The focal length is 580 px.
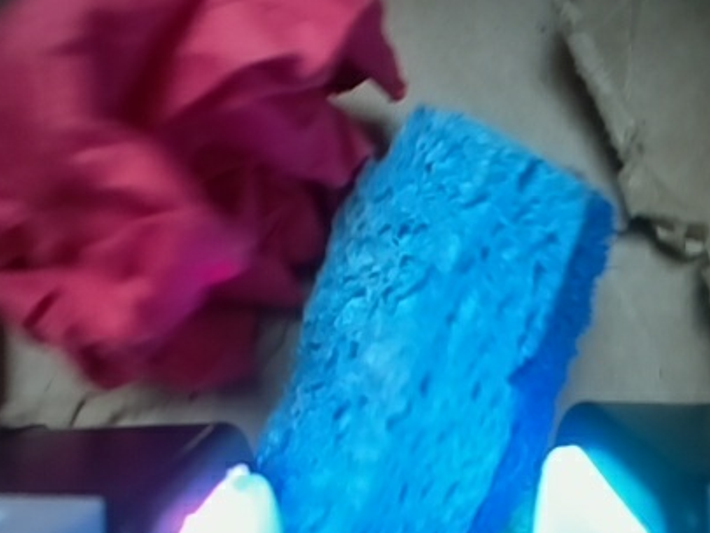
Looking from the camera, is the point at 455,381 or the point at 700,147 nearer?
the point at 455,381

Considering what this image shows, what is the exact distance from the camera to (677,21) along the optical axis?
0.098 metres

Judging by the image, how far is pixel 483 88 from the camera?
9.9 centimetres

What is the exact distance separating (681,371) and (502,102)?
5.3 cm

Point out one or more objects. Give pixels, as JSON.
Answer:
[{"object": "crumpled red wrinkly wad", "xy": [146, 166]}]

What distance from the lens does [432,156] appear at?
0.218 ft

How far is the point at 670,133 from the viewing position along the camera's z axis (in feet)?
0.304

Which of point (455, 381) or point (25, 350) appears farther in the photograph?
point (25, 350)

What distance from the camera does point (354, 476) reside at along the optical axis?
6.3 cm

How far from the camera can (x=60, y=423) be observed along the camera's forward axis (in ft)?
0.270

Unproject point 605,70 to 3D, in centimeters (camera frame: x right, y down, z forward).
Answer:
(4.1, -3.2, 9.2)

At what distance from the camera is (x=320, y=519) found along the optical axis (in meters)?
0.063

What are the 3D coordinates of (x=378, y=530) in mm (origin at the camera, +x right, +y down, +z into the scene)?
(3, 29, 63)

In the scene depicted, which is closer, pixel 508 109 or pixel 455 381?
pixel 455 381

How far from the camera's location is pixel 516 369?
0.064 metres

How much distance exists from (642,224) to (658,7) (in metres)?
0.041

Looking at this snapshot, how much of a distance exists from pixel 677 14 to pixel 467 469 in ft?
0.293

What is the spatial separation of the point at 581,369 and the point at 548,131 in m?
0.040
